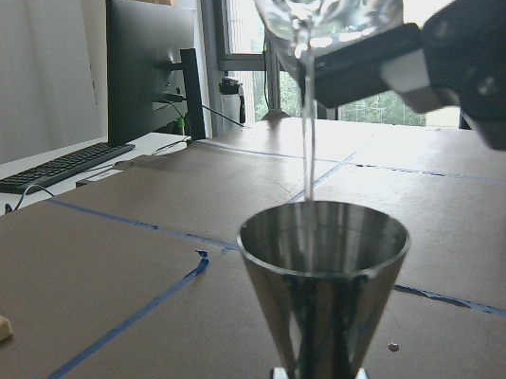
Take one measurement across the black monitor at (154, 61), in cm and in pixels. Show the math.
Physical size ~ 31.1 cm
Edge pixels: (153, 4), (156, 130)
Size in the image = sqrt((156 - 153)**2 + (130 - 4)**2) = 126 px
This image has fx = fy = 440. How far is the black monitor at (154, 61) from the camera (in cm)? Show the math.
Distance = focal length * physical size / size in the image = 440 * 31.1 / 126 = 108.6 cm
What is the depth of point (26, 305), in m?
0.47
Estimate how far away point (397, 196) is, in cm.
73.8
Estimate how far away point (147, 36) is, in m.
1.04
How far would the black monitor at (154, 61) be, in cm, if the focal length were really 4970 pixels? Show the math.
Distance = focal length * physical size / size in the image = 4970 * 31.1 / 126 = 1226.7 cm
